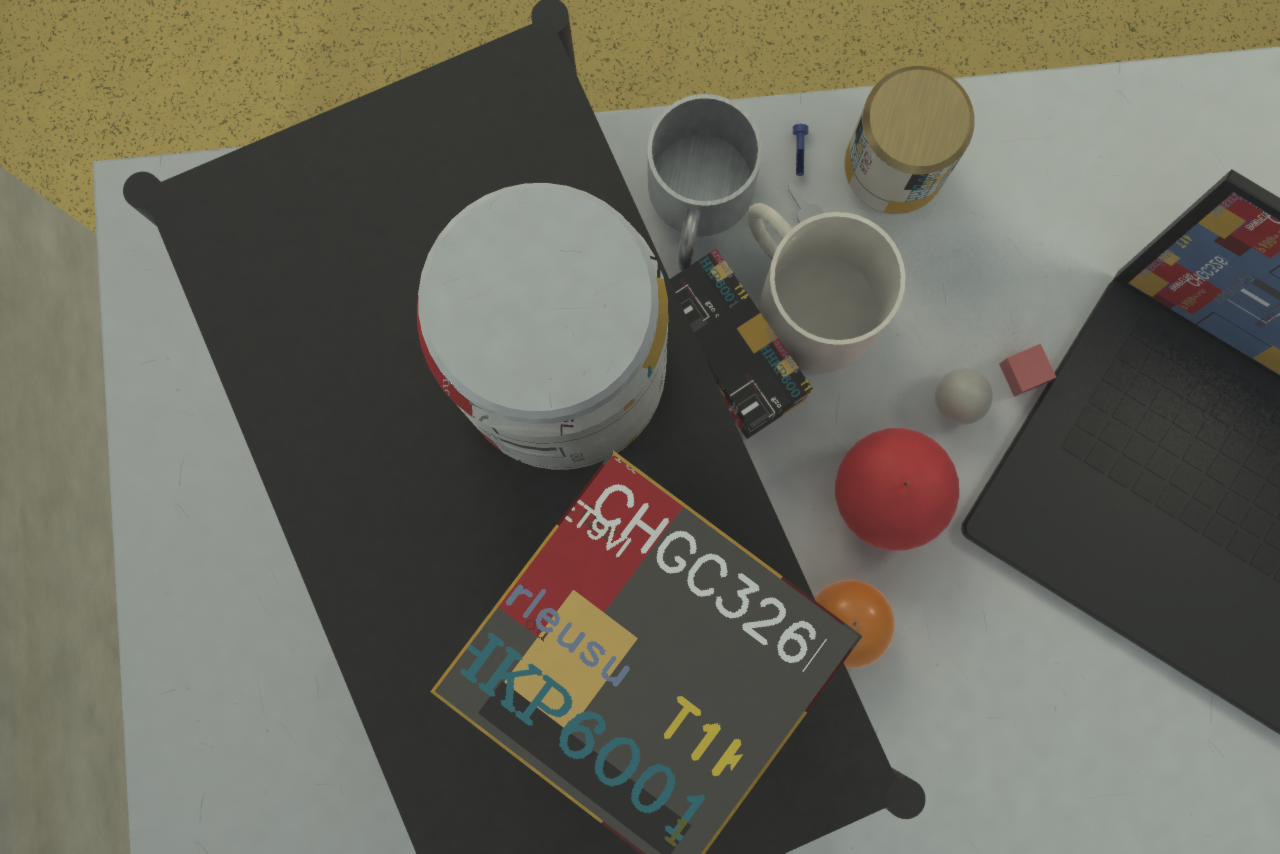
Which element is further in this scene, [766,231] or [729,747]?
[766,231]

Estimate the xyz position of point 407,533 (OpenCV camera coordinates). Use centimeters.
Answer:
(-8.4, 3.9, 57.3)

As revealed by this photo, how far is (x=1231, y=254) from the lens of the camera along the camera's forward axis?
1.006 metres

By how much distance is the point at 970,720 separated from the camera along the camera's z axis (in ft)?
3.616

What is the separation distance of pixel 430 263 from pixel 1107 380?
767 mm

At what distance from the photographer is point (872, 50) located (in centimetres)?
184.9

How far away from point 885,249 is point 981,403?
134 mm

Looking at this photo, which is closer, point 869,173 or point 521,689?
point 521,689

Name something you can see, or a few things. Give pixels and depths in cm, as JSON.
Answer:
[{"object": "box", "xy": [739, 345], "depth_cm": 107.5}, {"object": "mug", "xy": [702, 167], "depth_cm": 114.9}]

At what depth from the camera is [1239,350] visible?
111.2 centimetres

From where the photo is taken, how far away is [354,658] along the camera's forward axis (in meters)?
0.567

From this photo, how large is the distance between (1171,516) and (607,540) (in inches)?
32.63

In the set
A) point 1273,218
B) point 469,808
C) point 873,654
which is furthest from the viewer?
point 873,654

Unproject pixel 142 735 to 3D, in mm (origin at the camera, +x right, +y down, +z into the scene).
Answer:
(-348, 216, 1106)

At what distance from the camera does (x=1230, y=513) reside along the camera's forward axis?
110.6 centimetres

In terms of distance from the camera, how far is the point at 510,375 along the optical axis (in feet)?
1.488

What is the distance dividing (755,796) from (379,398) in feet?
0.647

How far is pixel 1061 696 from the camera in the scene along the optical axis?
1.104 meters
